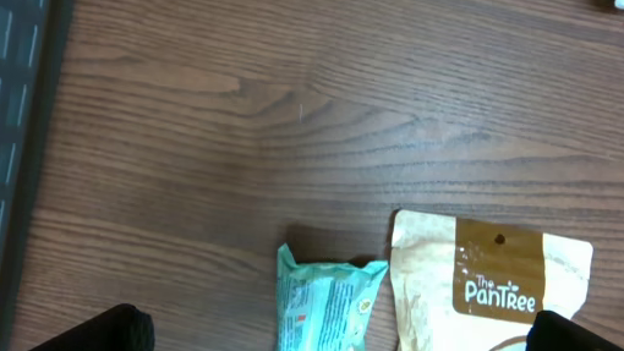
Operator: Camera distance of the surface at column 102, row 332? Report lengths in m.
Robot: 0.08 m
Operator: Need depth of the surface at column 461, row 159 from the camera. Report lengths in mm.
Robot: 288 mm
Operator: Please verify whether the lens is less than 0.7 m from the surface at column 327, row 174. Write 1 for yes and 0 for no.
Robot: 1
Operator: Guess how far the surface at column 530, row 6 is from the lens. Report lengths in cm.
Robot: 28 cm
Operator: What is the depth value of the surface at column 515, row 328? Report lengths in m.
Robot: 0.26 m
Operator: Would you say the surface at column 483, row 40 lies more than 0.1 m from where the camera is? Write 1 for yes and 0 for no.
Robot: 1
